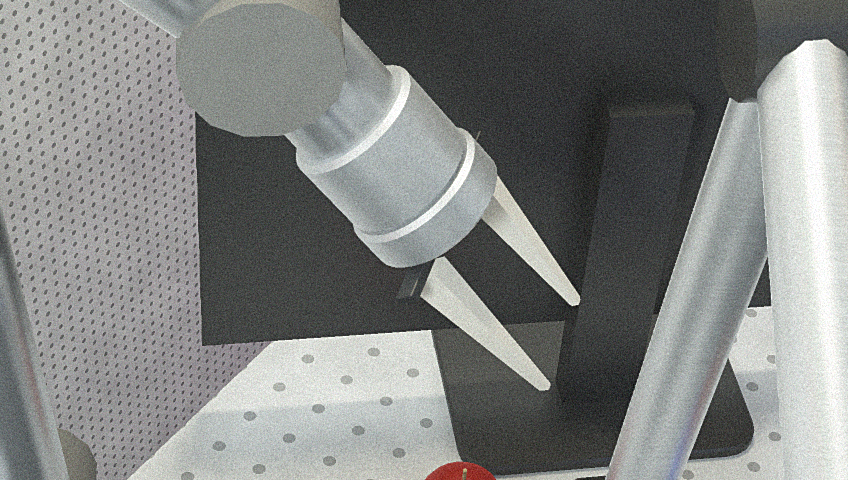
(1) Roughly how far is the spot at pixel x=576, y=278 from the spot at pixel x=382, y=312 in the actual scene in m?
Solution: ~0.14 metres
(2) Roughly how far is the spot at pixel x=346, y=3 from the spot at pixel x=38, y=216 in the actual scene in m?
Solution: ~0.50 metres
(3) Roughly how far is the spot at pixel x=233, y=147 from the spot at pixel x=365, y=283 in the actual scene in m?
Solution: ~0.16 metres
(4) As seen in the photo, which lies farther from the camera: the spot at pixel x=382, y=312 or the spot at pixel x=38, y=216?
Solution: The spot at pixel x=38, y=216
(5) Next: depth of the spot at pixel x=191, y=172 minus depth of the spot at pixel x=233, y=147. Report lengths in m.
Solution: ~0.52 metres
